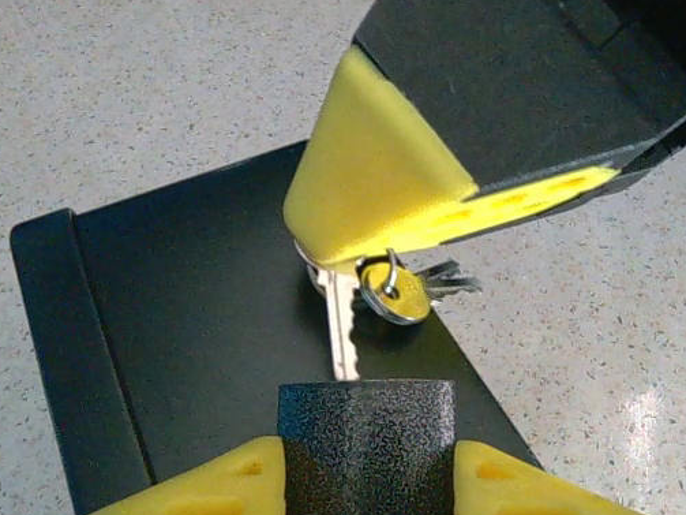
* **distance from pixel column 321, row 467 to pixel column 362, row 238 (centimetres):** 4.3
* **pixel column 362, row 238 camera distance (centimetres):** 10.4
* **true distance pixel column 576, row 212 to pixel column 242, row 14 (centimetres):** 34.4
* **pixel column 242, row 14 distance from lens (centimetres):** 49.7
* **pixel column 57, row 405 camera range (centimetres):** 11.2
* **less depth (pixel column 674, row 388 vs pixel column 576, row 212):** pixel column 674, row 388
